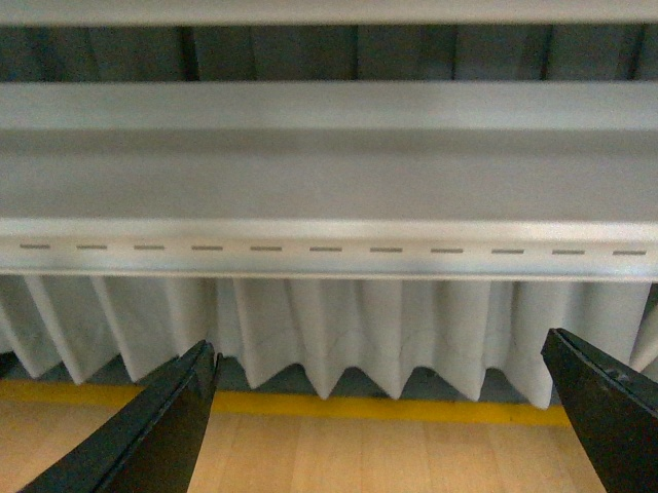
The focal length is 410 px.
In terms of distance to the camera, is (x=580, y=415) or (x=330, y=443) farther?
(x=330, y=443)

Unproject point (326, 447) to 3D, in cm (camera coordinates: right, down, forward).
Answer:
(-0.5, 34.8, 72.3)

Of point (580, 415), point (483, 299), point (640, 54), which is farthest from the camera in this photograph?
point (483, 299)

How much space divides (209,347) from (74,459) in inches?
1.50

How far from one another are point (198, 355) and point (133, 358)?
2.576ft

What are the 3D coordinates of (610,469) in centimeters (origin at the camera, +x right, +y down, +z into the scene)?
(5.5, 4.2, 7.9)

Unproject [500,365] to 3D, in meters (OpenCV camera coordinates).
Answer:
(0.331, 0.220, 0.789)

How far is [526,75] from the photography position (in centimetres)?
58.4

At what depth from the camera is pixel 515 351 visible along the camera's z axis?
0.778m

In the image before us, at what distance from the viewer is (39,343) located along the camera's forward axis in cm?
80.2

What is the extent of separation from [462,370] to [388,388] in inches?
5.67

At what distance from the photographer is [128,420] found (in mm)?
72

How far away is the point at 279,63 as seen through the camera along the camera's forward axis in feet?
1.954

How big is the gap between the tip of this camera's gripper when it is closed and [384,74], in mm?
576

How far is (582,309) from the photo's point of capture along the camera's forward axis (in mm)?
729

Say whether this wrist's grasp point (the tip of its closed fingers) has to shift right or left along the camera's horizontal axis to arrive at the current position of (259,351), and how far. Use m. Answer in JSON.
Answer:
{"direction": "left", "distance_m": 0.144}

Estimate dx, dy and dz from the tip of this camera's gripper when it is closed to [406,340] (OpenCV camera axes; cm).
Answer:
(14.3, 15.2, 70.2)

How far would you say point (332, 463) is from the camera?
704 millimetres

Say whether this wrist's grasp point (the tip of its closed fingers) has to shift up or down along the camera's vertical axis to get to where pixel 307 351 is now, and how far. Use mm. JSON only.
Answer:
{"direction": "down", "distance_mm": 171}

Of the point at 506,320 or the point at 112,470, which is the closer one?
the point at 112,470

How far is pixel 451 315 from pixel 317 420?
314 mm

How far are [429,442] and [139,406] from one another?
2.464ft

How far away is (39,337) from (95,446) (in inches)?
36.72

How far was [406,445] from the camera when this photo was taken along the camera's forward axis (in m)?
0.724

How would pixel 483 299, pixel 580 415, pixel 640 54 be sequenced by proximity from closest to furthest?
pixel 580 415 < pixel 640 54 < pixel 483 299

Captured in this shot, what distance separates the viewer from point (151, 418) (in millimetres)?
72

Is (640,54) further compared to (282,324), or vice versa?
(282,324)
